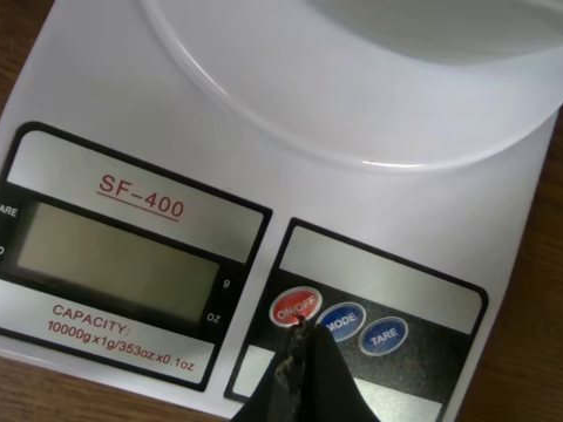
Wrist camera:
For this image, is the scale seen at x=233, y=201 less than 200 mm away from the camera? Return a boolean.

True

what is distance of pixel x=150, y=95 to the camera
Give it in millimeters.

106 mm

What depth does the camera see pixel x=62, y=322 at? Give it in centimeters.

10.8 cm

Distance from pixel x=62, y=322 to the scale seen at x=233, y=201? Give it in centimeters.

5.7 cm

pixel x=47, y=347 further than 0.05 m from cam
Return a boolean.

True

